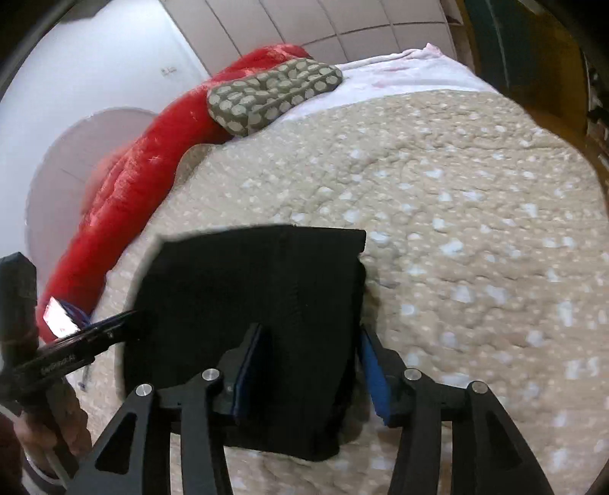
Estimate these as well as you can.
Euclidean the grey-green spotted pillow located at (270, 95)–point (249, 245): 22.7 inches
can see the red blanket: yes
